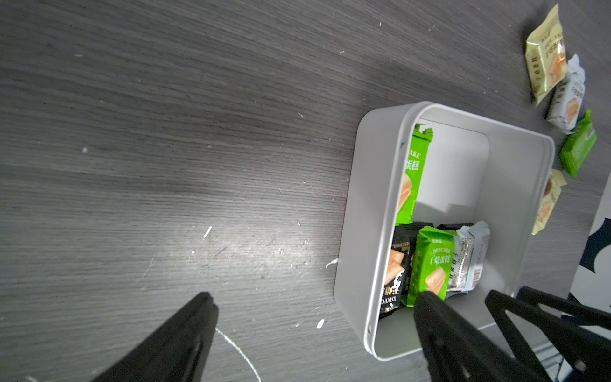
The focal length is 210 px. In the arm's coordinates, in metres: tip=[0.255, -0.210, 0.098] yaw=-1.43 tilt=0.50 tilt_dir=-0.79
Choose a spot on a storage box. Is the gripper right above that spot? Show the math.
Storage box: pixel (488, 159)
Where the gripper would land: (265, 236)
Offset right in the image ≈ 0.262 m
Offset up in the image ≈ 0.049 m
Image right, in the arm's axes = (cos(yaw), sin(yaw)) = (cos(-1.43), sin(-1.43)) = (0.140, -0.990)
Image up, in the arm's axes = (-sin(yaw), cos(yaw)) = (0.990, 0.140)
Move = offset right * image right + offset up * image up = 0.262 * (0.140, -0.990) + 0.049 * (0.990, 0.140) = (0.085, -0.253) m
New position = tip + move = (0.255, -0.210) + (0.085, -0.253) = (0.340, -0.463) m
Length of the move = sqrt(0.085^2 + (-0.253)^2) = 0.267 m
Lined up (within 0.02 m)? 0.267 >= 0.02, so no
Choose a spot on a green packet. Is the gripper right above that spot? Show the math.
Green packet: pixel (433, 255)
Where the gripper would land: (265, 236)
Offset right in the image ≈ 0.149 m
Offset up in the image ≈ -0.030 m
Image right, in the arm's axes = (cos(yaw), sin(yaw)) = (cos(-1.43), sin(-1.43)) = (0.140, -0.990)
Image up, in the arm's axes = (-sin(yaw), cos(yaw)) = (0.990, 0.140)
Move = offset right * image right + offset up * image up = 0.149 * (0.140, -0.990) + (-0.030) * (0.990, 0.140) = (-0.009, -0.152) m
New position = tip + move = (0.255, -0.210) + (-0.009, -0.152) = (0.246, -0.362) m
Length of the move = sqrt((-0.009)^2 + (-0.152)^2) = 0.152 m
Lined up (within 0.02 m)? 0.152 >= 0.02, so no
